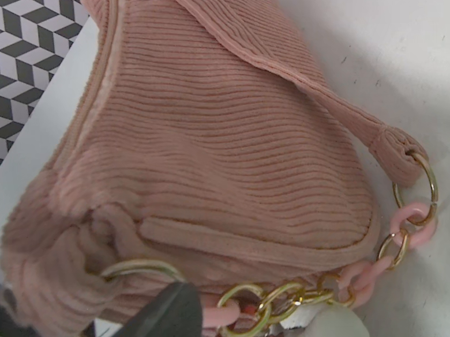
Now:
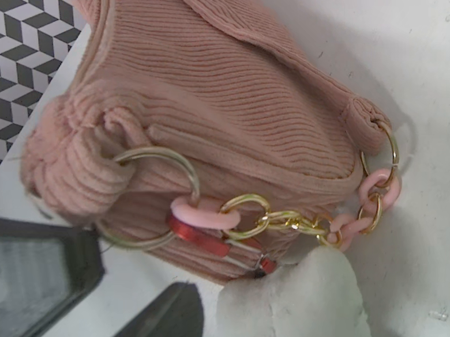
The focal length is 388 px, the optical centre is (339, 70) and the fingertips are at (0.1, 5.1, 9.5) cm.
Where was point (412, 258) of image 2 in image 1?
out of view
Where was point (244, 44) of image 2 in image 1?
[260, 72]
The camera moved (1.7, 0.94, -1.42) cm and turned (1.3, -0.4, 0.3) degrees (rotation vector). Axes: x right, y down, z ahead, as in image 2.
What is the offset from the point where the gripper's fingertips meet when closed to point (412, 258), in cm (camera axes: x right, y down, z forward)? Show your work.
Match in image 1: out of view, so can't triangulate
Depth ≈ 17.8 cm
Right of the camera ≈ 3.3 cm
Down from the camera ≈ 8.1 cm
From the fingertips = (right, down, depth) - fingertips = (3.3, 8.1, 17.8) - (0.1, 5.1, 9.5) = (3.2, 3.0, 8.3) cm
Between the fingers? no
